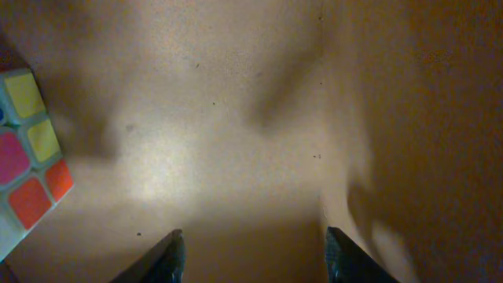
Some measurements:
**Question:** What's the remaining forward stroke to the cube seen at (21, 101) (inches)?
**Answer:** Roughly 0.8 in.

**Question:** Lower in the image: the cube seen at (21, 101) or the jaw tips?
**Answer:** The jaw tips.

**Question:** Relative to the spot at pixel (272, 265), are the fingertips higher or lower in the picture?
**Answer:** Higher.

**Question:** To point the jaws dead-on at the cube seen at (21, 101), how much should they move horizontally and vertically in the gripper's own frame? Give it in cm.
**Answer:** 8.6 cm left, 4.5 cm up.

